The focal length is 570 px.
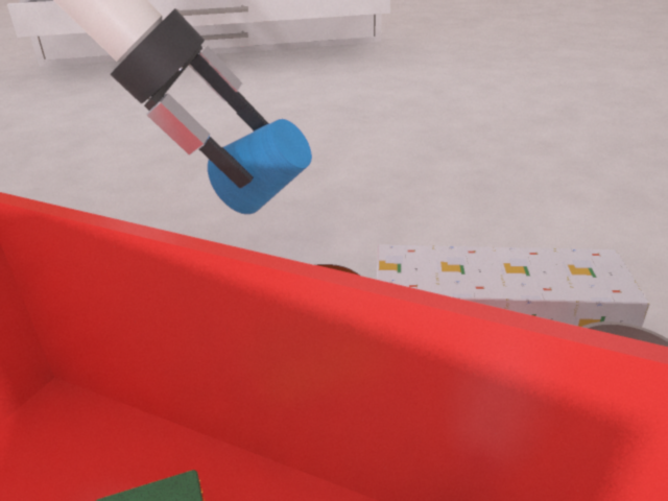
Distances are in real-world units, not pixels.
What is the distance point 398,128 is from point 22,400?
0.687 metres

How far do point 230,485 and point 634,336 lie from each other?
0.288 meters

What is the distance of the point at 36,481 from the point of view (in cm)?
39.0

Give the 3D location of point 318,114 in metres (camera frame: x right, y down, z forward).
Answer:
(-0.027, -0.243, 1.015)

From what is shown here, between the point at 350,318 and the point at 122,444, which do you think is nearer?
the point at 350,318

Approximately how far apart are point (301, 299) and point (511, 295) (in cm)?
20.4

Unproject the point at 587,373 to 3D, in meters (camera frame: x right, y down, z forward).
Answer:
(0.113, 0.055, 0.255)

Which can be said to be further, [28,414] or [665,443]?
[28,414]

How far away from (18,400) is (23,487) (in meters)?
0.082

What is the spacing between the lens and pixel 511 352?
0.266 m

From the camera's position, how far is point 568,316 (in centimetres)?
43.9

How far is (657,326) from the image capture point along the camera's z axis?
0.512 m

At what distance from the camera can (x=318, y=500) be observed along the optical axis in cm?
37.2

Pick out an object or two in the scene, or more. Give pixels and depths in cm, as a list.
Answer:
- cup (265,163): 51.0 cm

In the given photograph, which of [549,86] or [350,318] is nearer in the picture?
[350,318]

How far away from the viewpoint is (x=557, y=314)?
43.9cm

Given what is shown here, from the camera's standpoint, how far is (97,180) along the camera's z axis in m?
0.806

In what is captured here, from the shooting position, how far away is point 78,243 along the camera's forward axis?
365 mm
